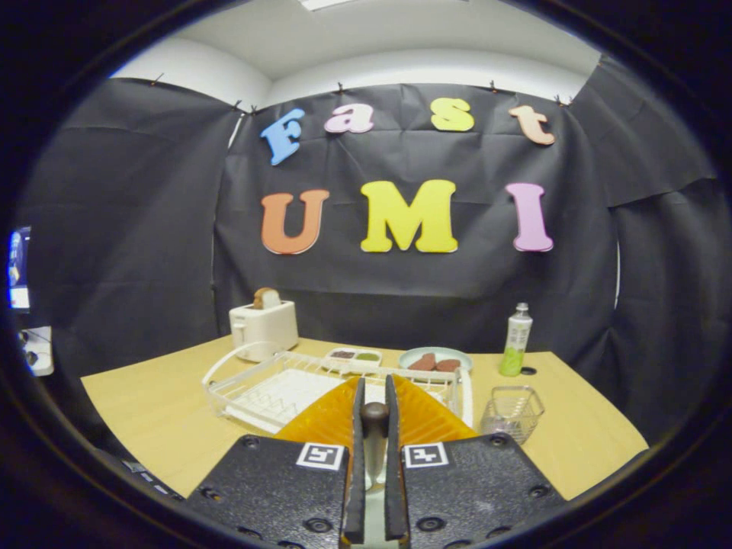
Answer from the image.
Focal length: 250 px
Nearer to camera: the point at (248, 381), or the point at (555, 197)?
point at (248, 381)
From the point at (399, 234), how far is the point at (489, 148)? In cm, please. Just the number.
55.6
Compared with the point at (438, 365), is the point at (226, 309) farther from the camera? Answer yes or no.
yes
Give an estimate of the distance between the point at (555, 197) and the point at (248, 381). In cm, please. Just the number.
118.4
Range to the point at (399, 234)? In cm, please. Just the number.
83.8
How far is the point at (438, 365) away from the point at (418, 170)? In cm, please. Just the number.
75.3
quick q: the point at (418, 170) under 40 centimeters from the cam? Answer yes or no.
no
